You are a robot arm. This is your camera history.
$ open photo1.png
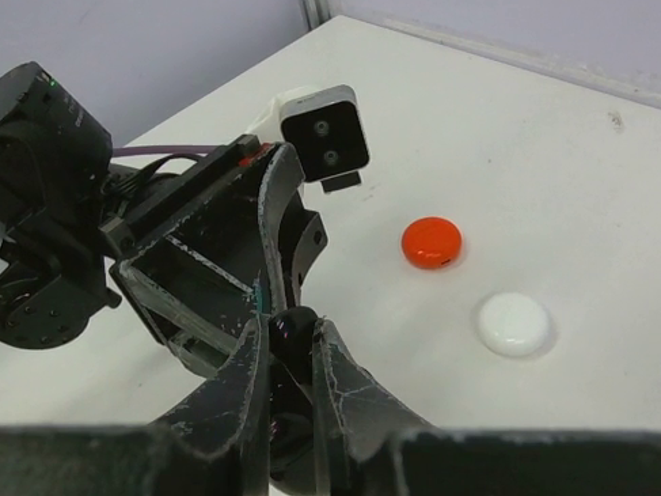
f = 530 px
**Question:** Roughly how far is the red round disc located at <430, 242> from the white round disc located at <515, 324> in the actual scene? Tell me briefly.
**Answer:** Estimated: 9.9 centimetres.

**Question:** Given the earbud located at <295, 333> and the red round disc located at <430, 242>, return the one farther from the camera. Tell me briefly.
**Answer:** My answer is the red round disc.

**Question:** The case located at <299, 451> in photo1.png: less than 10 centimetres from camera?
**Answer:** No.

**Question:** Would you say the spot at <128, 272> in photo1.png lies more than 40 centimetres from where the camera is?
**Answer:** No.

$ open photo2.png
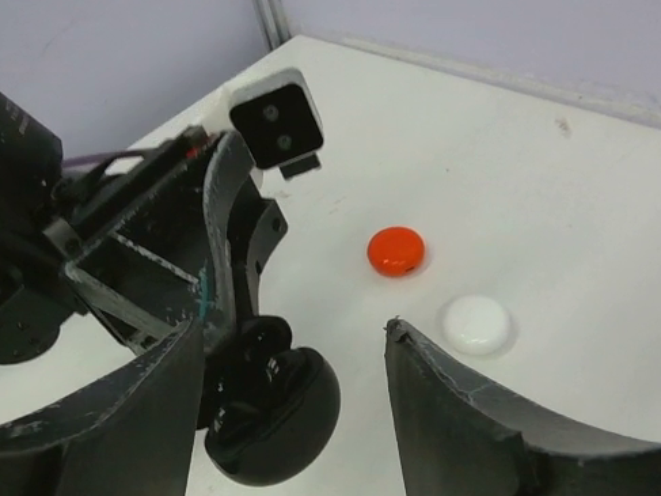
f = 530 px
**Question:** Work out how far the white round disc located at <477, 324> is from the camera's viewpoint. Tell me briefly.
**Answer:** 39.0 centimetres, roughly.

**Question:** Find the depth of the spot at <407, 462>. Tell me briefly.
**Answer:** About 11.8 centimetres.

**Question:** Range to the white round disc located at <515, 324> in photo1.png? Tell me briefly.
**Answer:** The camera is 37.2 centimetres from the white round disc located at <515, 324> in photo1.png.

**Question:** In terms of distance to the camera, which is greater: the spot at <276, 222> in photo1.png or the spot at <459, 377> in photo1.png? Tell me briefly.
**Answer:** It would be the spot at <459, 377> in photo1.png.

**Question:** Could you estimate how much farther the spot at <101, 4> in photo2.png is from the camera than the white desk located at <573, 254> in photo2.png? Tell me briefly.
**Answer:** Estimated 22.1 centimetres.

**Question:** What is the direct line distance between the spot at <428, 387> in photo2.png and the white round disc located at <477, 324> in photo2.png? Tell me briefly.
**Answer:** 30.5 centimetres or so.

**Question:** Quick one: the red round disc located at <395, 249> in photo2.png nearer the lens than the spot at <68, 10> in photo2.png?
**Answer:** Yes.

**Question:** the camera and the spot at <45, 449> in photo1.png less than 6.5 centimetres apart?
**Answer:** Yes.

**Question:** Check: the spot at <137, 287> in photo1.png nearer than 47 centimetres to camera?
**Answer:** Yes.

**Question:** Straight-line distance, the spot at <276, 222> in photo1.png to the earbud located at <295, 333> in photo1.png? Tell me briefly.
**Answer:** Roughly 9.6 centimetres in a straight line.

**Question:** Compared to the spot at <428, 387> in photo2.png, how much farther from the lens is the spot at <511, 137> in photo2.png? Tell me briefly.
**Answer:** About 45.3 centimetres further away.

